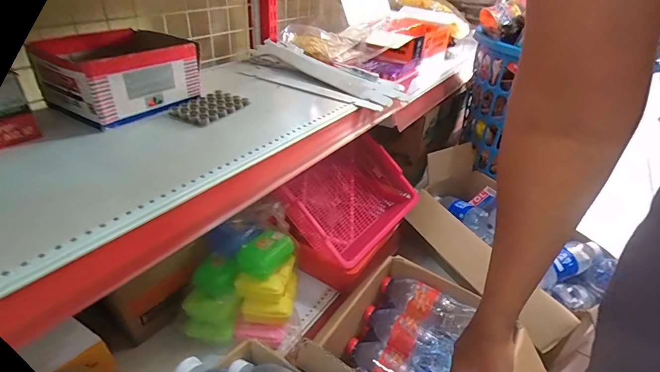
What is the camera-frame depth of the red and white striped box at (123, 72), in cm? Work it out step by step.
Opposite edges: (38, 86), (199, 64)
Real size parallel to the image plane: about 25.3 cm
Apparent size = sqrt((199 - 38)^2 + (86 - 64)^2) = 162 px
Focal length: about 360 px
Distance from the camera = focal length * real size / apparent size = 360 * 25.3 / 162 = 56.2 cm
